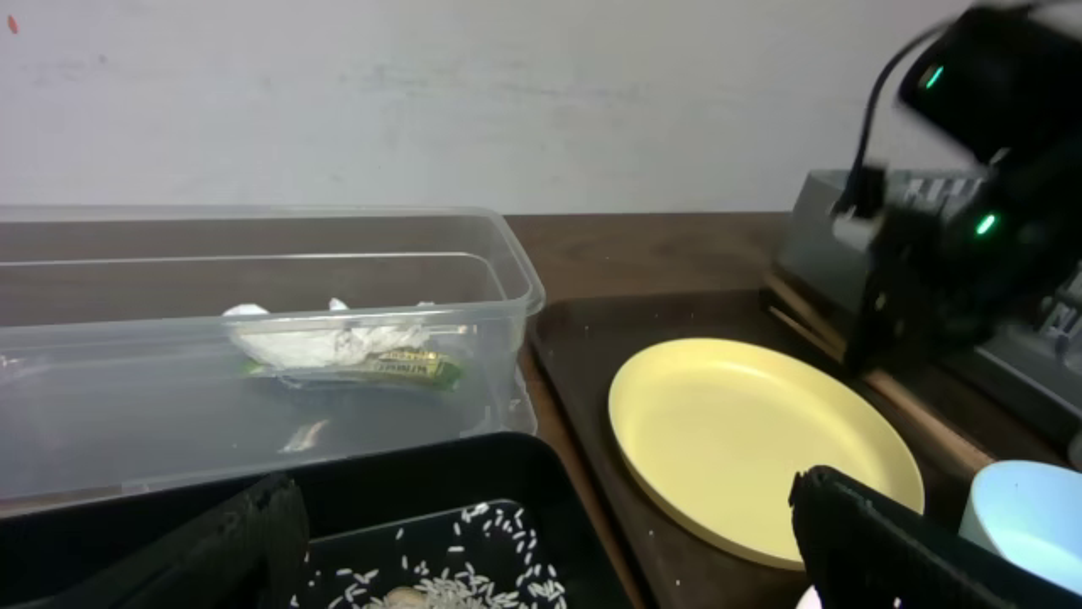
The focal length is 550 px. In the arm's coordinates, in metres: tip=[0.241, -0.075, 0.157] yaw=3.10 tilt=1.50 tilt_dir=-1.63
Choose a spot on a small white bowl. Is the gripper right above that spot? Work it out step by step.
Small white bowl: pixel (1023, 508)
Spot straight below the gripper: below the image
Error right in the image ~ 0.279 m
Error up in the image ~ 0.134 m
Image right, in the arm's axes = (cos(yaw), sin(yaw)) = (cos(3.10), sin(3.10)) = (-0.999, 0.042)
Image up, in the arm's axes = (-sin(yaw), cos(yaw)) = (-0.042, -0.999)
Move = error right * image right + error up * image up = 0.279 * (-0.999, 0.042) + 0.134 * (-0.042, -0.999) = (-0.284, -0.122) m
New position = tip + move = (0.241, -0.075) + (-0.284, -0.122) = (-0.043, -0.197) m
Length of the move = sqrt((-0.284)**2 + (-0.122)**2) = 0.309 m
Lined up (within 0.02 m)? 0.309 >= 0.02, so no
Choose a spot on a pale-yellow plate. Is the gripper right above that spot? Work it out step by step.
Pale-yellow plate: pixel (731, 415)
Spot straight below the gripper: below the image
Error right in the image ~ 0.148 m
Error up in the image ~ 0.216 m
Image right, in the arm's axes = (cos(yaw), sin(yaw)) = (cos(3.10), sin(3.10)) = (-0.999, 0.042)
Image up, in the arm's axes = (-sin(yaw), cos(yaw)) = (-0.042, -0.999)
Move = error right * image right + error up * image up = 0.148 * (-0.999, 0.042) + 0.216 * (-0.042, -0.999) = (-0.157, -0.210) m
New position = tip + move = (0.241, -0.075) + (-0.157, -0.210) = (0.084, -0.285) m
Length of the move = sqrt((-0.157)**2 + (-0.210)**2) = 0.262 m
Lined up (within 0.02 m)? 0.262 >= 0.02, so no
